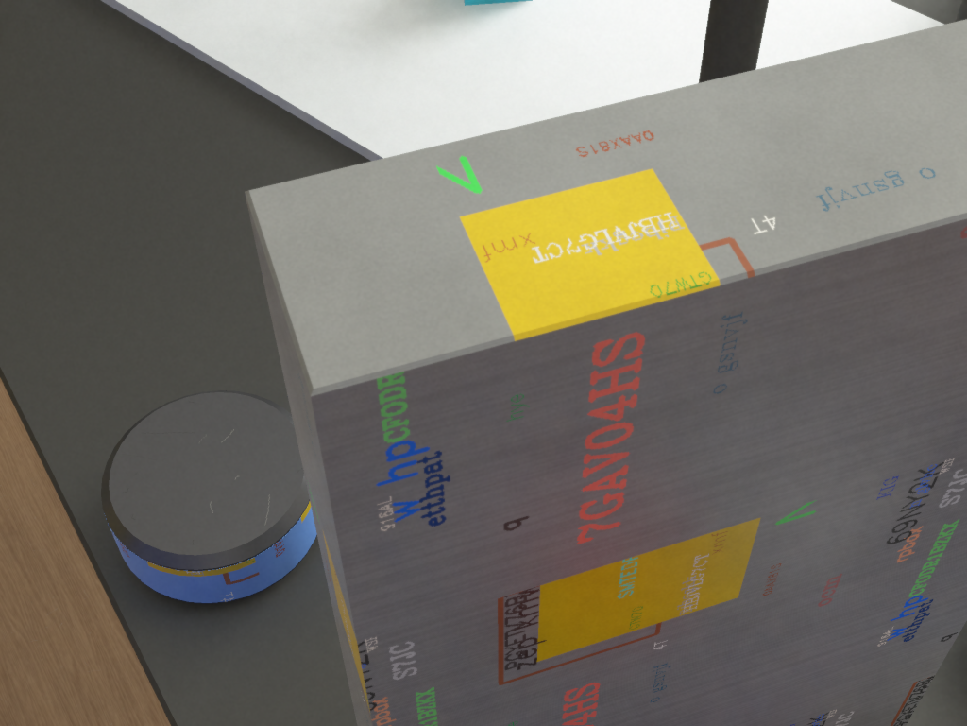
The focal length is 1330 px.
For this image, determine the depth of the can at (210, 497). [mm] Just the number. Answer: 518
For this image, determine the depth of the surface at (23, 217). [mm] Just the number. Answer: 664
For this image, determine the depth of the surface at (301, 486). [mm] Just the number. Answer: 522
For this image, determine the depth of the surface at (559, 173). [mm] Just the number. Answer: 256
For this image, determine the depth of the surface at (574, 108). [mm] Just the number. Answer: 699
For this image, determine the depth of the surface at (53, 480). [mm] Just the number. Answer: 568
